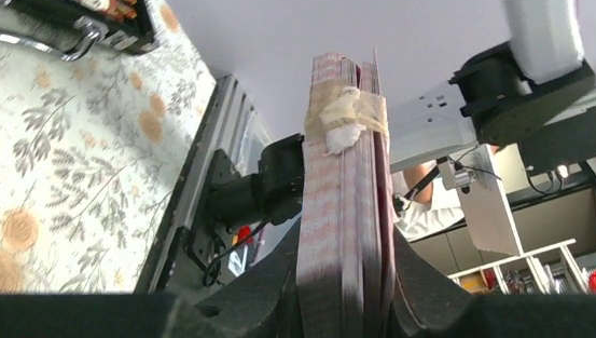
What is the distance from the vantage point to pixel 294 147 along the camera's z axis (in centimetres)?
56.3

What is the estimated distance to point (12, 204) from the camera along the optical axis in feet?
1.179

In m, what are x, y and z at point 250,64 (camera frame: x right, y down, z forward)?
(-0.083, -0.188, 0.847)

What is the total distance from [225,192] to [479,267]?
158.41 inches

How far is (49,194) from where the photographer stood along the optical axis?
391 millimetres

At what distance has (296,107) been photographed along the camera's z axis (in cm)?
90.1

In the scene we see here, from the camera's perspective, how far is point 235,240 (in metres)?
0.642

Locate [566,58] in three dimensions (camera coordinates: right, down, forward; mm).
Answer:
(256, -105, 411)

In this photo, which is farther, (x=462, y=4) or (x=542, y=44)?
(x=462, y=4)

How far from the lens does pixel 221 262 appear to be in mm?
585

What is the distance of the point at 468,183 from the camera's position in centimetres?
116.1

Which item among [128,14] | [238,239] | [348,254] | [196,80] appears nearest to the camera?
[348,254]

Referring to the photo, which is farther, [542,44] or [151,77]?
[151,77]

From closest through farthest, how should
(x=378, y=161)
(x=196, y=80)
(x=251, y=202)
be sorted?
(x=378, y=161), (x=251, y=202), (x=196, y=80)

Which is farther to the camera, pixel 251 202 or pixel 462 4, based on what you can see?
pixel 462 4

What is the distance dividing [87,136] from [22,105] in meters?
0.066

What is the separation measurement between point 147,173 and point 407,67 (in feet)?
1.702

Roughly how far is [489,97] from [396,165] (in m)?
0.129

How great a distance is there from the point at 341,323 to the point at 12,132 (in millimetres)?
370

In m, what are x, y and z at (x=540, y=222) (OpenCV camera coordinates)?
(2.357, 0.527, 4.258)

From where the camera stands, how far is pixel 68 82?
17.91 inches

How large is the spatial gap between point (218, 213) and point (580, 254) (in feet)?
14.563

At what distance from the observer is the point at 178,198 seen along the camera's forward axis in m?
0.566
